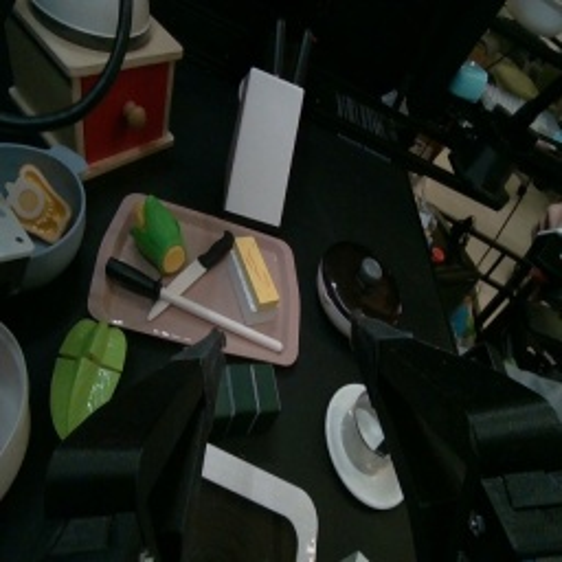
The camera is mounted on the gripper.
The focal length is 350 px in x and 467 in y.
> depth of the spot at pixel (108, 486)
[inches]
2.4
